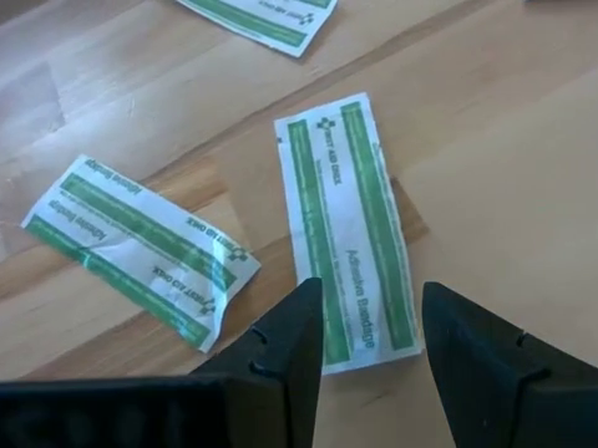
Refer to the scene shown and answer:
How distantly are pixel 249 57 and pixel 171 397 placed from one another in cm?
14.9

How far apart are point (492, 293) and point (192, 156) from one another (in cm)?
11.2

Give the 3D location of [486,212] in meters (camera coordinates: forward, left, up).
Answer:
(0.119, -0.058, 0.004)

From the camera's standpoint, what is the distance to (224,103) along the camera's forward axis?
157mm

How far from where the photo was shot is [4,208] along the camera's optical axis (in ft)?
0.540

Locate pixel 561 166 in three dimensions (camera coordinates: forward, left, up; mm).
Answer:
(118, -82, 18)

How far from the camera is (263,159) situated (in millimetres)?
144

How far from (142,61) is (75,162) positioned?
49mm

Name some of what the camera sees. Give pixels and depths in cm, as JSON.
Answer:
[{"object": "strip", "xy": [343, 224], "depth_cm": 12.7}]

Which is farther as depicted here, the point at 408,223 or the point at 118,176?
the point at 118,176

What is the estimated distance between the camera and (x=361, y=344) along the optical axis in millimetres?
114

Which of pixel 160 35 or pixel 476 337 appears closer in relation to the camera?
pixel 476 337

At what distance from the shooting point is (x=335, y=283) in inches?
4.77

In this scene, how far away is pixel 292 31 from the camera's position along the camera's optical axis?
0.160 metres

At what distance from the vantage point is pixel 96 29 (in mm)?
186

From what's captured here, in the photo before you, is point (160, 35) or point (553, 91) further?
point (160, 35)

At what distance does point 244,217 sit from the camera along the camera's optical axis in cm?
13.9

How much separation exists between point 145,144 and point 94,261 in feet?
0.153
